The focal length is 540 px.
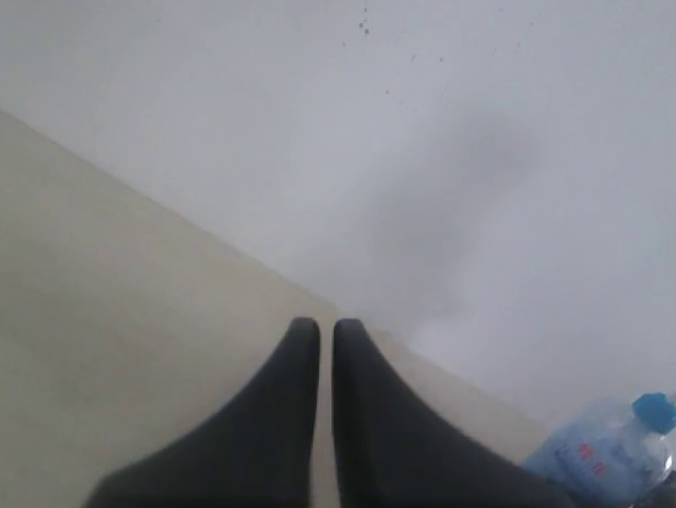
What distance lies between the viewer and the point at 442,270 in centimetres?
73.0

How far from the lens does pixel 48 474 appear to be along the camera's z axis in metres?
0.32

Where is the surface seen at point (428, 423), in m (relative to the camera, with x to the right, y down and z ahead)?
(0.012, 0.023, 0.074)

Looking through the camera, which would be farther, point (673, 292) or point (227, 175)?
point (673, 292)

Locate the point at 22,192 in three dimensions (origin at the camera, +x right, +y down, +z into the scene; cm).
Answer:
(-30.2, -5.9, 51.7)

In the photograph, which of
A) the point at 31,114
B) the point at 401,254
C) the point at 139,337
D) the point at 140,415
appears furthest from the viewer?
the point at 401,254

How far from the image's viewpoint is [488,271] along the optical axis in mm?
736

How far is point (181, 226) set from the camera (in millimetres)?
653

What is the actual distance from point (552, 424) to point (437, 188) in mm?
455

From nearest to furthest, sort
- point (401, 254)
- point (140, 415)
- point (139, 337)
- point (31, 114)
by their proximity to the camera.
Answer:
point (140, 415) < point (139, 337) < point (31, 114) < point (401, 254)

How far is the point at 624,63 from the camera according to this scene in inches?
23.92

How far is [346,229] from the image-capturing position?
69.0 centimetres

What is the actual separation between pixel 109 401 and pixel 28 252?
161 millimetres

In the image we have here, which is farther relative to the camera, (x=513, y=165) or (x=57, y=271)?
(x=513, y=165)

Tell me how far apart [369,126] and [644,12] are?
0.32m

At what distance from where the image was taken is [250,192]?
65.6 cm

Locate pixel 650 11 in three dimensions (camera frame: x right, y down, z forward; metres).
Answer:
(0.339, -0.263, 0.580)

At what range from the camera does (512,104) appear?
62.3 cm

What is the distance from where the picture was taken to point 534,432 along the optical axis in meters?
0.81

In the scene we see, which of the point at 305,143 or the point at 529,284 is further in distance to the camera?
the point at 529,284

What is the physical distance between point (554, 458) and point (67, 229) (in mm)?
538

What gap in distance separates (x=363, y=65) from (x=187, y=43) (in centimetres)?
19.0

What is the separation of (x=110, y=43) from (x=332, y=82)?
237 millimetres
